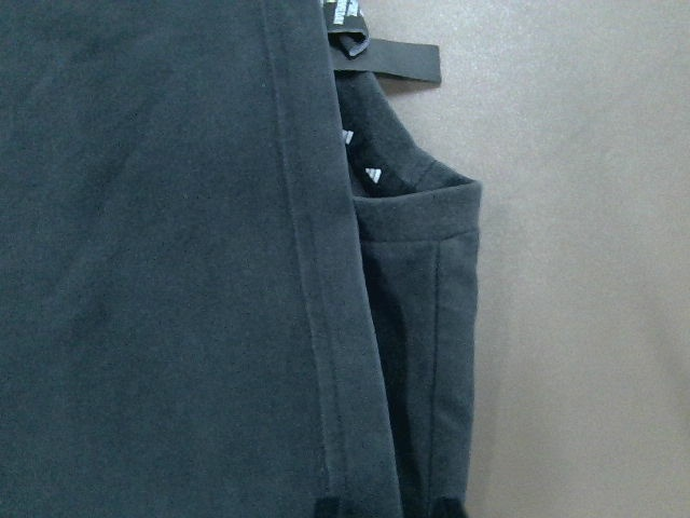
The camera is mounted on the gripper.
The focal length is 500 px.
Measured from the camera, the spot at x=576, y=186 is 7.0 inches away.
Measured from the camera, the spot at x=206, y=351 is 6.4 inches away.
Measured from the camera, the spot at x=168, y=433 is 6.2 inches away.
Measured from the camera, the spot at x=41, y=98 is 7.4 inches away.
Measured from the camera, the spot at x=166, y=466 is 6.2 inches away.
